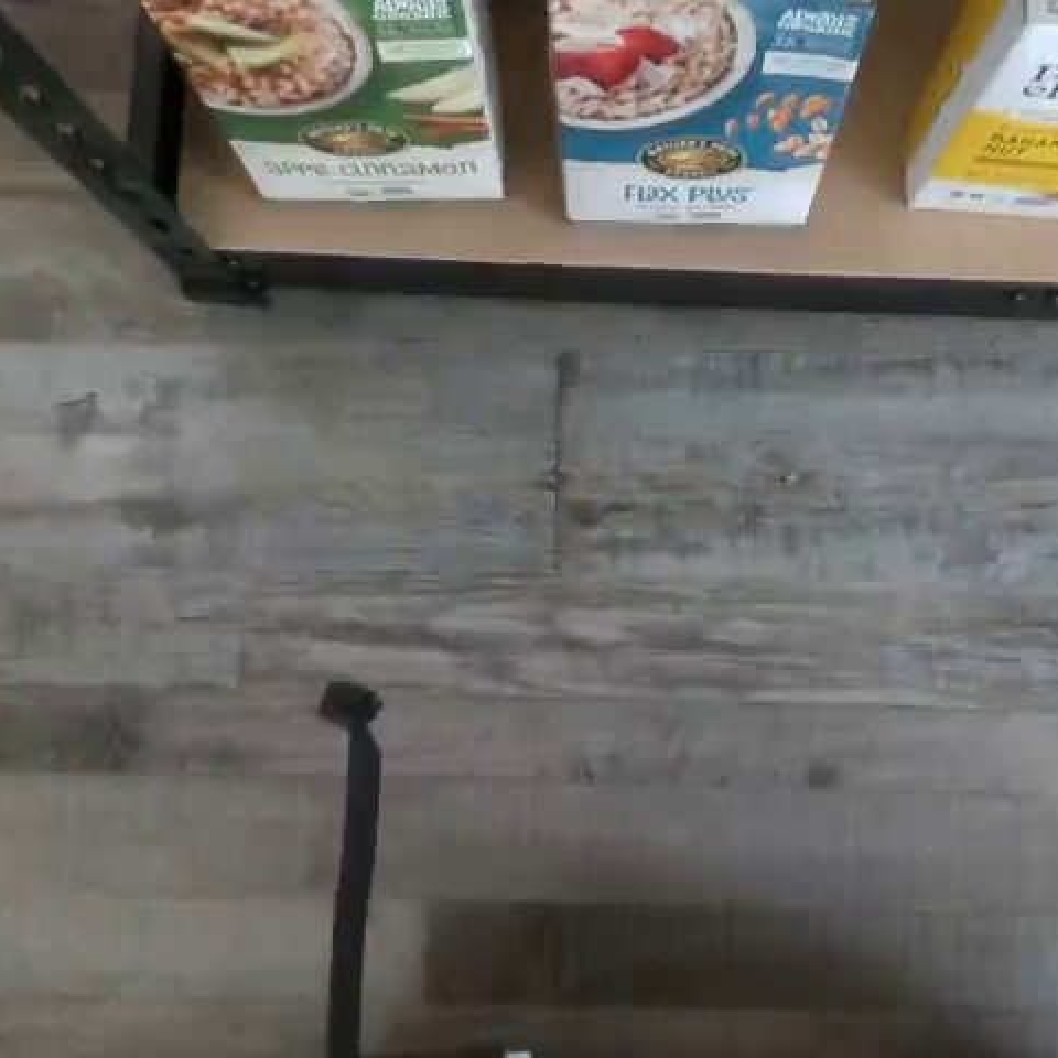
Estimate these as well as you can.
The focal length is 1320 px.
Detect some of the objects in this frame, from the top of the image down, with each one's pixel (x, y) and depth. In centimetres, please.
- green oatmeal box: [320, 100]; 58.3 cm
- blue oatmeal box: [673, 111]; 58.2 cm

